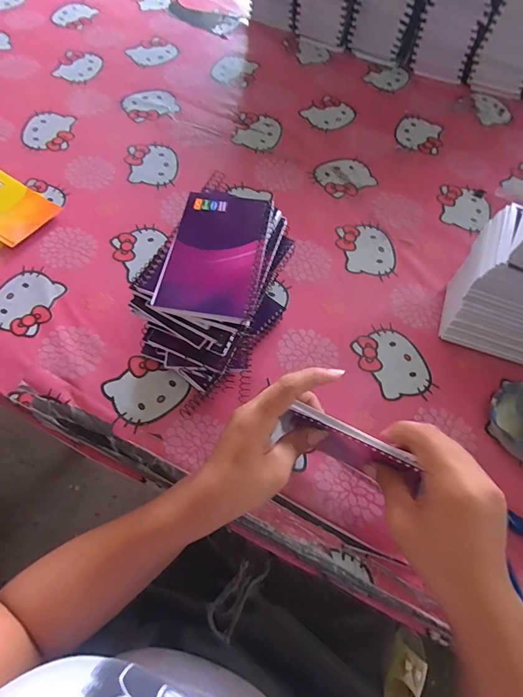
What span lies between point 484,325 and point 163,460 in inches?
14.11

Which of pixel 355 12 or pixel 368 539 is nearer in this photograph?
pixel 368 539

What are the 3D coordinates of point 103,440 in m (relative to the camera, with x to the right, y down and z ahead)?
(-0.154, 0.090, 0.380)

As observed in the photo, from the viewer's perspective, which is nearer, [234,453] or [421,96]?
[234,453]

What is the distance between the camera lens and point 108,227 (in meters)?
0.49

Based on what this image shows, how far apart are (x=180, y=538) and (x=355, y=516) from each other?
16.4 centimetres

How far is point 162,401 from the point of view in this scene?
15.63 inches

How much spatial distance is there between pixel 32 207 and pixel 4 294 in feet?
0.44

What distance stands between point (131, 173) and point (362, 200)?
32.2 centimetres

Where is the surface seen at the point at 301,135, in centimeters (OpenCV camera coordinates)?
(6.1, -32.2, 58.7)

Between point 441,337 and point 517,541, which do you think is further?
point 441,337

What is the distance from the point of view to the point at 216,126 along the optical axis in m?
0.59

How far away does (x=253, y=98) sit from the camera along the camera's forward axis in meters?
0.62

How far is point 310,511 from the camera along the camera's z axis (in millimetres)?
358

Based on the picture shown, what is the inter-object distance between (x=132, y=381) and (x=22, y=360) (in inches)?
4.61

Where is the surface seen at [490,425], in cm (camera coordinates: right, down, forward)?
(23.6, 7.9, 40.1)

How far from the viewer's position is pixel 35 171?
521mm

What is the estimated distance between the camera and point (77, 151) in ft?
1.80

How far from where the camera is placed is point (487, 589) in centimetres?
23.2

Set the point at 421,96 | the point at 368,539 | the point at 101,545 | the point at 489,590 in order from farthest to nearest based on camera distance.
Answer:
the point at 421,96
the point at 368,539
the point at 101,545
the point at 489,590

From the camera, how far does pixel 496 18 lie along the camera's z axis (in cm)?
57.7

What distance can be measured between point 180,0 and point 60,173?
481mm

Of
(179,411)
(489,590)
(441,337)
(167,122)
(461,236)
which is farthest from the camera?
(167,122)
